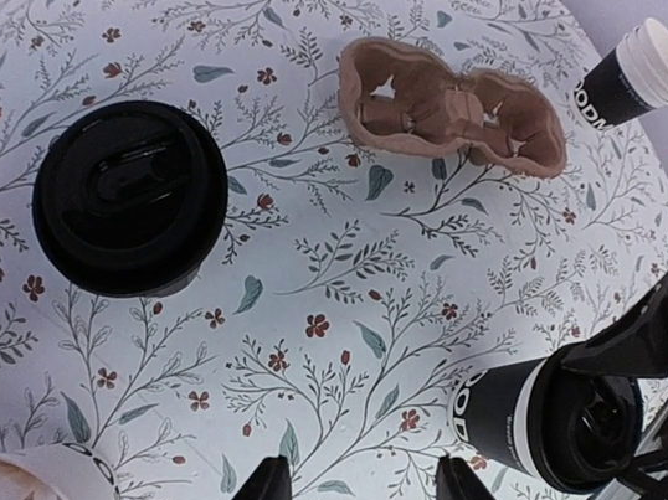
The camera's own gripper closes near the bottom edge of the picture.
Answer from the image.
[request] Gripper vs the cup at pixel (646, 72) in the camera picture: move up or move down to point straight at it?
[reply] Up
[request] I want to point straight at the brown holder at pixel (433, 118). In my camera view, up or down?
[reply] Up
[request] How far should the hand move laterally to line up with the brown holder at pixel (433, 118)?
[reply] Right 5.6 cm
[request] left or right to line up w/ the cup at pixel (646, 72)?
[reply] Right
